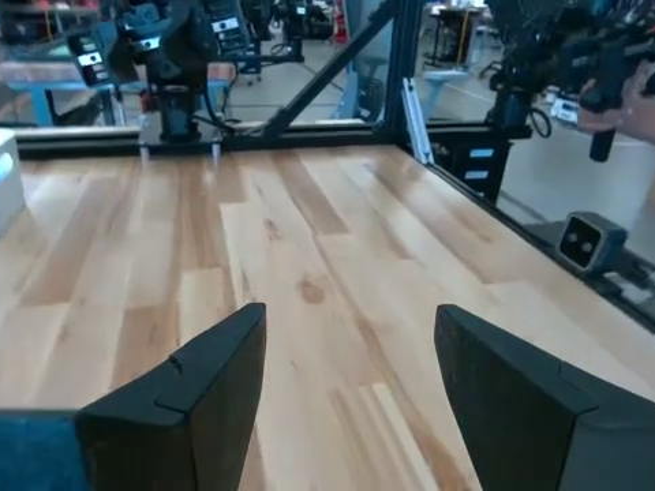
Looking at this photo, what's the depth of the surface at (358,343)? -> It's about 332 millimeters away.
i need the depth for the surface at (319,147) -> Somewhere near 762 millimeters.
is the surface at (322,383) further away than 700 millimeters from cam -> Nope
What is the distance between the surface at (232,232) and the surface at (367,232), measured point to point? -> Best guess: 147 millimeters.
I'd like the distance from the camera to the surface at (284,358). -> Roughly 314 millimeters from the viewpoint.
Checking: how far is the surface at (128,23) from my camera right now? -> Its depth is about 452 millimeters.
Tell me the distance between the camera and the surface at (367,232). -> Depth: 490 millimeters.
